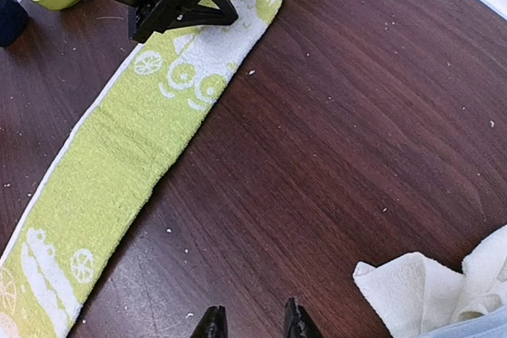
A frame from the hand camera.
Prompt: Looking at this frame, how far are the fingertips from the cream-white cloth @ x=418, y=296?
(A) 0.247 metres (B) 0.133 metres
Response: (B) 0.133 metres

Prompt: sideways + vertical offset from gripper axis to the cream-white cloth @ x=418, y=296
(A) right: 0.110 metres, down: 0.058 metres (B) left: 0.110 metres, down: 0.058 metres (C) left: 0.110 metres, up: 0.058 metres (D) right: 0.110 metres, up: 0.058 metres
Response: (A) right: 0.110 metres, down: 0.058 metres

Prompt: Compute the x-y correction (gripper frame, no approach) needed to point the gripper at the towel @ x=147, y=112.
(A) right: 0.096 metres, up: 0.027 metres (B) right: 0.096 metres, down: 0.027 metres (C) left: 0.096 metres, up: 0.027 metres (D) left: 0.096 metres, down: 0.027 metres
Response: (C) left: 0.096 metres, up: 0.027 metres

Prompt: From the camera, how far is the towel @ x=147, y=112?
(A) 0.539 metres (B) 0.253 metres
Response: (B) 0.253 metres

